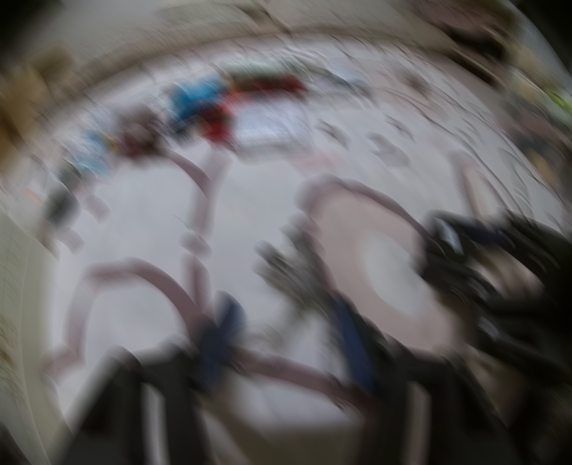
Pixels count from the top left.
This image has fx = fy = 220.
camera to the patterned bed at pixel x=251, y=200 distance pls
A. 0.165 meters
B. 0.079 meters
A. 0.165 meters

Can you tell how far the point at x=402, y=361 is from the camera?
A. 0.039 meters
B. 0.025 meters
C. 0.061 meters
C. 0.061 meters

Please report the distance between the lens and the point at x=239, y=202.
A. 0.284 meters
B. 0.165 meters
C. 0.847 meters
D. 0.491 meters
B. 0.165 meters

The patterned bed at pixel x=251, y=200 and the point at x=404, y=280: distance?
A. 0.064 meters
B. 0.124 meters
B. 0.124 meters

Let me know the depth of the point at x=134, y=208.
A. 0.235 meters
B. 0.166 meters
B. 0.166 meters

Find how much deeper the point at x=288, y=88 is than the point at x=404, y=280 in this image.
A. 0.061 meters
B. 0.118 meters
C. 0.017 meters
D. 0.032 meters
B. 0.118 meters

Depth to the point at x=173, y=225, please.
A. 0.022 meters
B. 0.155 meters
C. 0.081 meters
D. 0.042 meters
B. 0.155 meters

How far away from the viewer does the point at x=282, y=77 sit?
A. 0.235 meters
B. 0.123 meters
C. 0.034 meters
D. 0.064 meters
A. 0.235 meters

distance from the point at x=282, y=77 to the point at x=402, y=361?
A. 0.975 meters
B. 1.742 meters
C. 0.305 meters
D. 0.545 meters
C. 0.305 meters

